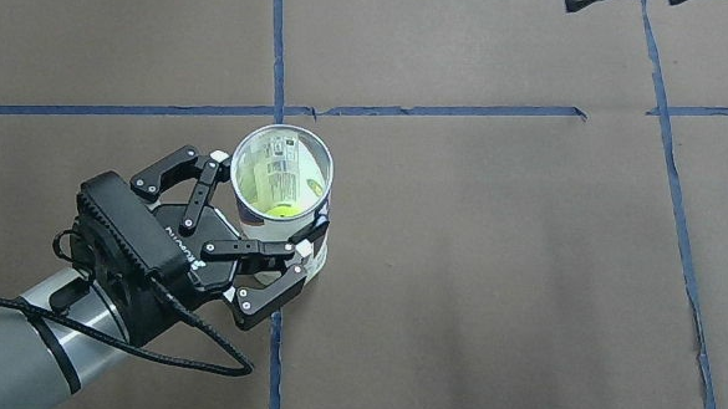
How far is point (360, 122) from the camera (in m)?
0.893
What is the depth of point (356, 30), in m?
0.935
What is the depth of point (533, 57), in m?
0.924
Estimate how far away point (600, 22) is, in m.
0.937
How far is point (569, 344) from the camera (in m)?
0.814
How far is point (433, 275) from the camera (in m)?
0.835
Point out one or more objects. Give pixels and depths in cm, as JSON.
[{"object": "clear plastic tennis ball can", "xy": [281, 167], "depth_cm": 71.4}]
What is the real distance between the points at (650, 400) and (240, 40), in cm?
53.9
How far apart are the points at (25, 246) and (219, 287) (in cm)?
31.0
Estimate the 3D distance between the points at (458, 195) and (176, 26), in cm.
34.9
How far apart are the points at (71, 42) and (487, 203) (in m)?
0.466
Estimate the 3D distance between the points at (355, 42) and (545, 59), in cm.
20.3
